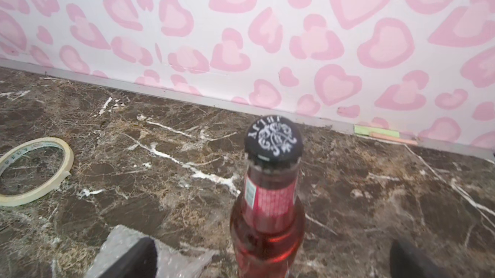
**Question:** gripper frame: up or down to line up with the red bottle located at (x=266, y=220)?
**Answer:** Down.

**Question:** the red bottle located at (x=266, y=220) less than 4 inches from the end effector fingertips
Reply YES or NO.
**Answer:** YES.

